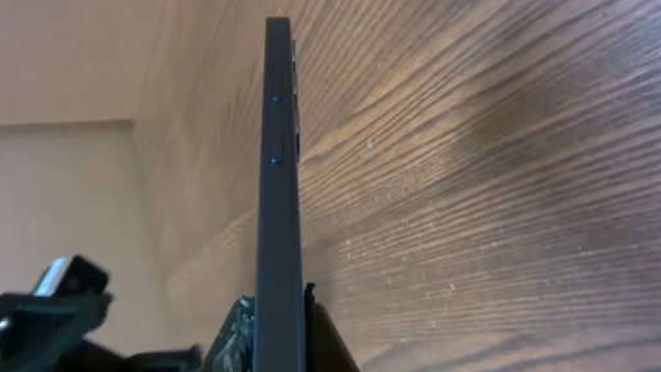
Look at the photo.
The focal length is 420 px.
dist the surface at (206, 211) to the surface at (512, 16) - 50.3 cm.
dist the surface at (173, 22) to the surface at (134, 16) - 8.3 cm.
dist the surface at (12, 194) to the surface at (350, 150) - 85.9 cm.
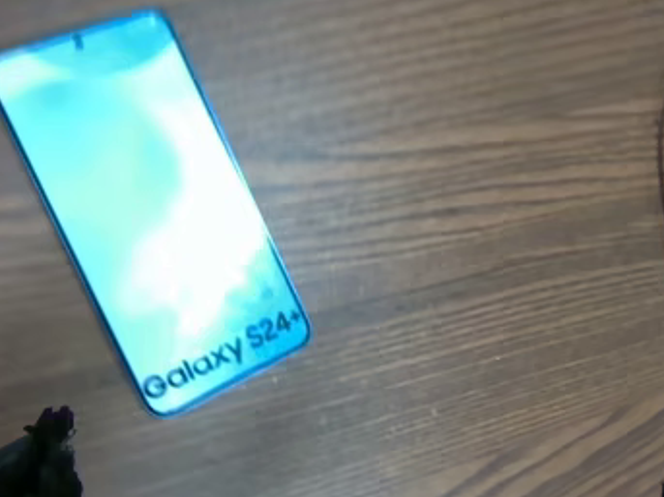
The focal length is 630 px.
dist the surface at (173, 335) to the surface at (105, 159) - 7.6 cm.
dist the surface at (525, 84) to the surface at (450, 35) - 4.9 cm.
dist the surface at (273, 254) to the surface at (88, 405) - 9.6 cm.
